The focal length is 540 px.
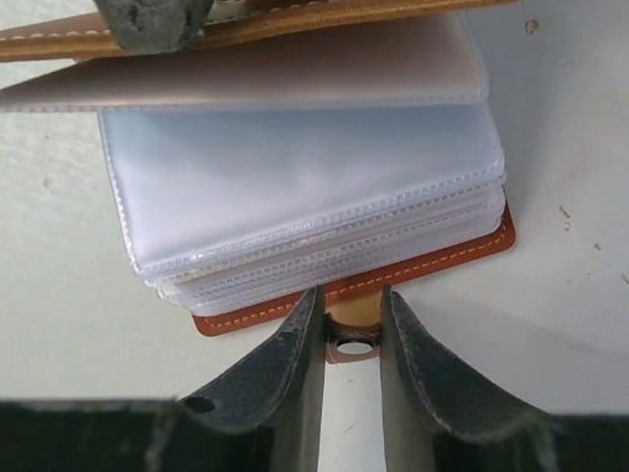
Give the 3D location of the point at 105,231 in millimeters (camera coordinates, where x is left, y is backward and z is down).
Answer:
(65, -172, -2)

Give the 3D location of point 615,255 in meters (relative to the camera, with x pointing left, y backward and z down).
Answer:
(-0.097, -0.164, 0.006)

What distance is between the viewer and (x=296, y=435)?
0.06m

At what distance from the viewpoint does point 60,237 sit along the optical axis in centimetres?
17.3

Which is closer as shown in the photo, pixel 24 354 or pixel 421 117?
pixel 421 117

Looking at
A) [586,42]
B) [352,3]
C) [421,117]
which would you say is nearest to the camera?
[352,3]

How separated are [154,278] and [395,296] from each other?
0.06 meters

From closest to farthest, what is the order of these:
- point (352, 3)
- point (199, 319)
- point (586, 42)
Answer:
point (352, 3) < point (586, 42) < point (199, 319)

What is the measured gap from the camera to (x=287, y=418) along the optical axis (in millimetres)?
69

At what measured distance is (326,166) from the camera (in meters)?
0.12

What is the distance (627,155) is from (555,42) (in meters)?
0.04

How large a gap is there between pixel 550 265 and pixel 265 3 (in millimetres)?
122

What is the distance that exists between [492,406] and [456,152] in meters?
0.07

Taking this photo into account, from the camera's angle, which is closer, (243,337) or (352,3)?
(352,3)

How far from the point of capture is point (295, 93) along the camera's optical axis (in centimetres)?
9.3

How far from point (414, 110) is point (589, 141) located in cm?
7.0

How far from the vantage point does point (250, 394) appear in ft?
0.26

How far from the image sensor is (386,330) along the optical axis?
0.12 m

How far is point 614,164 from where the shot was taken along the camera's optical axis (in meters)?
0.16

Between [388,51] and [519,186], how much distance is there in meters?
0.08

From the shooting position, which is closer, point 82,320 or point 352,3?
point 352,3

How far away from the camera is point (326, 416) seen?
0.18m

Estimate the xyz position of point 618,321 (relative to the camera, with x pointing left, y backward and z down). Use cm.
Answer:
(-10.1, -16.9, 2.8)
